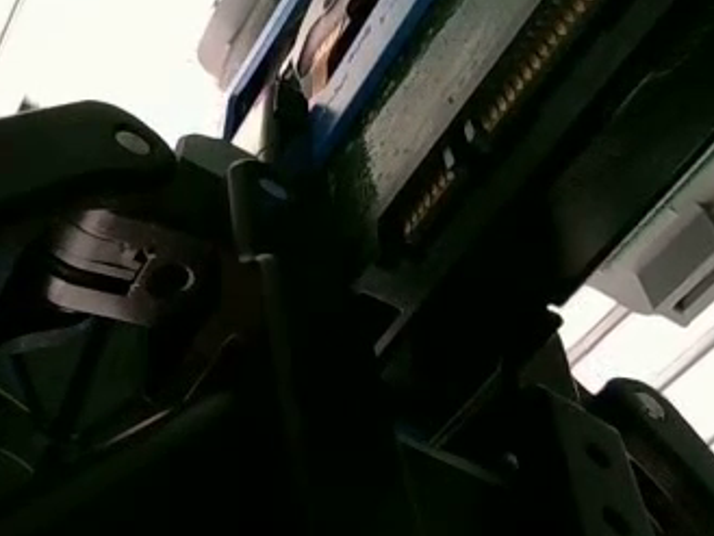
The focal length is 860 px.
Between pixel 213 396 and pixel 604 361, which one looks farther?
pixel 604 361

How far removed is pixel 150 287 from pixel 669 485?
0.241 ft

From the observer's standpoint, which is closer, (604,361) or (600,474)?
(600,474)

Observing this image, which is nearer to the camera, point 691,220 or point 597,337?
point 691,220

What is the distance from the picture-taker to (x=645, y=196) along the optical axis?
10.4 cm

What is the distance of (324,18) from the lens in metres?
0.171

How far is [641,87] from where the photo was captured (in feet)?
0.321

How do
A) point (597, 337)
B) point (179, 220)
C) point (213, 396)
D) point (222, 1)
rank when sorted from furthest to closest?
point (597, 337), point (222, 1), point (179, 220), point (213, 396)

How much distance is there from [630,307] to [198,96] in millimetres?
186

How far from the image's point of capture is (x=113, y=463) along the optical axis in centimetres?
7.4

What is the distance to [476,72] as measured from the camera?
107 millimetres

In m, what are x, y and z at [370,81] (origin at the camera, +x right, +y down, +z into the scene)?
(0.002, -0.029, 0.133)

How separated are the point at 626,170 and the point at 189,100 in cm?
22.9

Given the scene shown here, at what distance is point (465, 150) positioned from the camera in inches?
4.26

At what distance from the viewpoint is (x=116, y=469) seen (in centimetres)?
7.3

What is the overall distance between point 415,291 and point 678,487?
0.142 ft

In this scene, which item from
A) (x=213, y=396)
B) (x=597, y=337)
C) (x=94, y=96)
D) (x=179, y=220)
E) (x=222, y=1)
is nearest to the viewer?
(x=213, y=396)

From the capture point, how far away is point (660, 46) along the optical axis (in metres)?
0.096

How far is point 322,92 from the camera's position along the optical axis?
0.151m

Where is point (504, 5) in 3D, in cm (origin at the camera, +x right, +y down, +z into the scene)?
(1.8, -3.2, 10.7)

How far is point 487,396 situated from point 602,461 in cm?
2.2

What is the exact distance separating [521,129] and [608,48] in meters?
0.013

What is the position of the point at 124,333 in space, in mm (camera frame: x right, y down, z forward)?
(-32, 9, 117)
